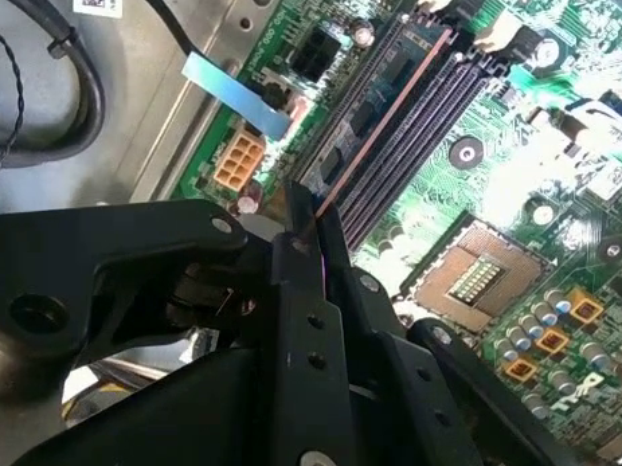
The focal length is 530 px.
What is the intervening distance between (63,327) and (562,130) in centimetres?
17.0

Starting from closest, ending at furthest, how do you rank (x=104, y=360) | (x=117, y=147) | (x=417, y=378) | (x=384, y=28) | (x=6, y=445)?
(x=6, y=445) → (x=417, y=378) → (x=384, y=28) → (x=117, y=147) → (x=104, y=360)

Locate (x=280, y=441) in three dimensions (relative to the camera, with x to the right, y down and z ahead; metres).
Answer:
(-0.004, 0.026, 0.066)

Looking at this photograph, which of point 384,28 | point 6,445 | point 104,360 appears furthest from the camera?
point 104,360

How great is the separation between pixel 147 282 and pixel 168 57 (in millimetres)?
107

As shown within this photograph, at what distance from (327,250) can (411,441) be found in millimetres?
60

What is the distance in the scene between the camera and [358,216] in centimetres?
19.0

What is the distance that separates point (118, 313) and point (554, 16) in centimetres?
15.4

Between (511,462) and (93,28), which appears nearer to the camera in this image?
(511,462)

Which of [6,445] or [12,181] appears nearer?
[6,445]

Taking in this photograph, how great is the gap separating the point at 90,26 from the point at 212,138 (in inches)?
2.14

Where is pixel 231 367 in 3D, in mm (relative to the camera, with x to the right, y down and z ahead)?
(-13, 21, 84)

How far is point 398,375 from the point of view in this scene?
91mm

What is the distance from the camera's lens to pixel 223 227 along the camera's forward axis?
4.38 inches

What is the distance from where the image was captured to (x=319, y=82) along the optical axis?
6.59 inches

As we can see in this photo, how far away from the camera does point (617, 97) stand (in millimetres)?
179

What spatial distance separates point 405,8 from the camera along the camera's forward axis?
161 mm

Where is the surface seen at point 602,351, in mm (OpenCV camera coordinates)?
(125, 51, 233)

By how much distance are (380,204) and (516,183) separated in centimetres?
5.0

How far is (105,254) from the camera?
0.08 m

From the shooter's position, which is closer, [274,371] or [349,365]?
[274,371]

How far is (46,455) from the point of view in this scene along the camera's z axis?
0.06m

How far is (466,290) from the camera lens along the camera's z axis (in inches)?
8.46
